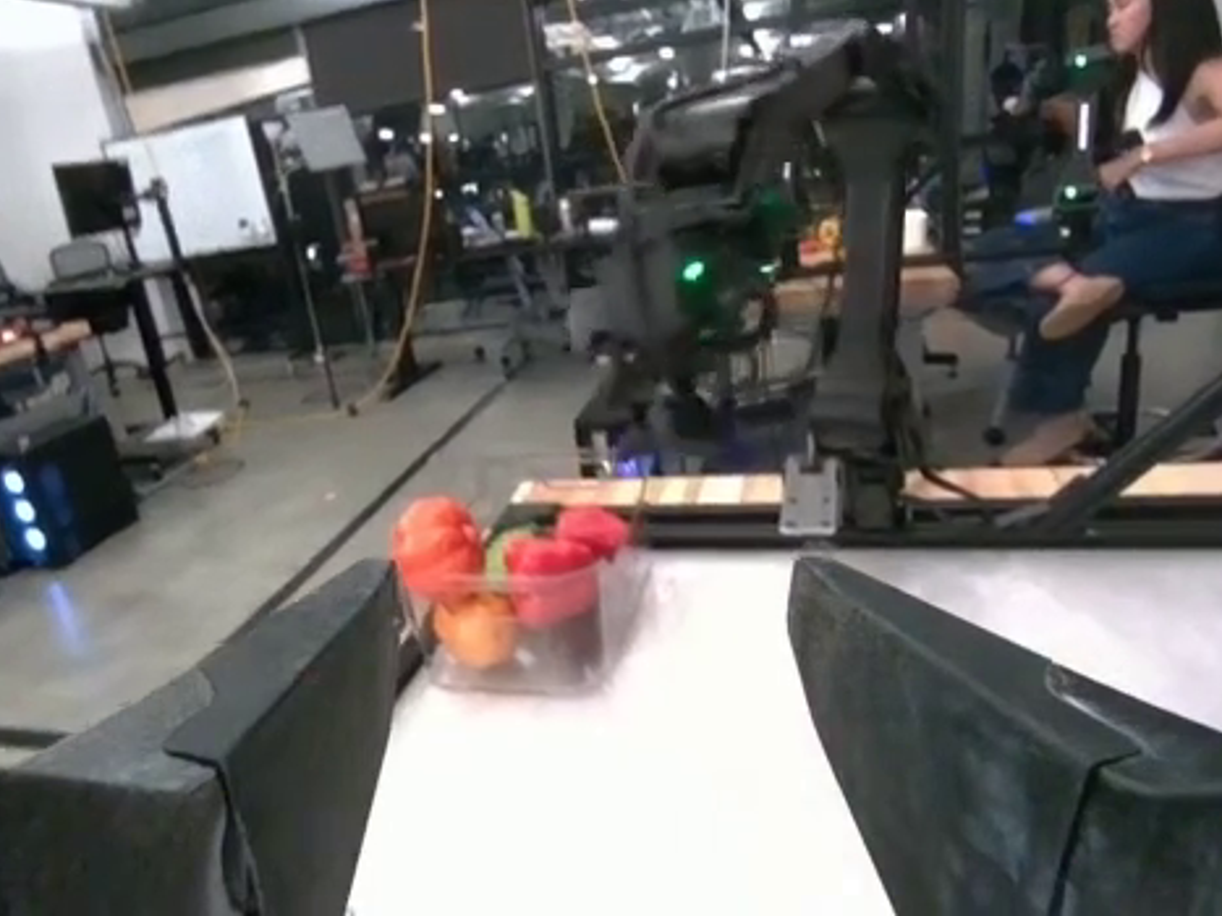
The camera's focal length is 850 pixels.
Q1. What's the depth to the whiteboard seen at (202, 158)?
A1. About 450.8 centimetres.

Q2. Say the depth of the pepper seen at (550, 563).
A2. About 67.7 centimetres.

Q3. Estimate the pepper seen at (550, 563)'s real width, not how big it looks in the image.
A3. About 6.1 centimetres.

